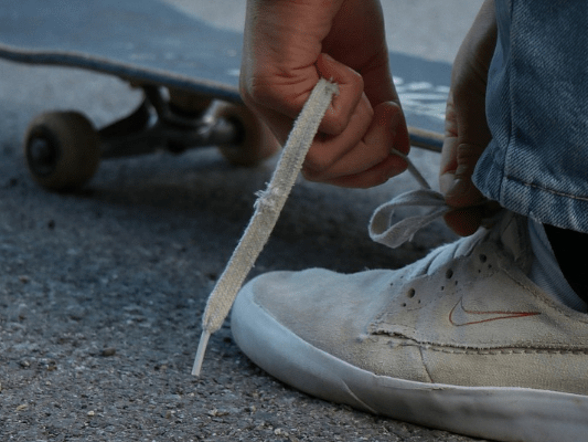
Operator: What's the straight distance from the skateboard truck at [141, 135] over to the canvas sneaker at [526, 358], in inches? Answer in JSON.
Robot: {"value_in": 23.1}
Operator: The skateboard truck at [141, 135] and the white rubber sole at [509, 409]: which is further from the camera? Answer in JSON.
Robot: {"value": "skateboard truck"}
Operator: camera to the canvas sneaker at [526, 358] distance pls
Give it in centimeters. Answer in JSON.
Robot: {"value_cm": 65.8}
